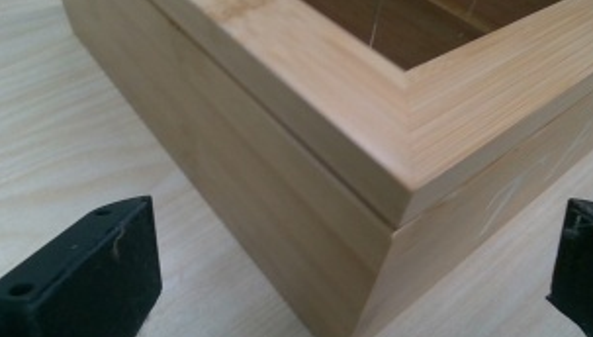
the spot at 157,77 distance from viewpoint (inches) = 6.1
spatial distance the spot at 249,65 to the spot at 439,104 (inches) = 1.6
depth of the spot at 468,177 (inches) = 3.3
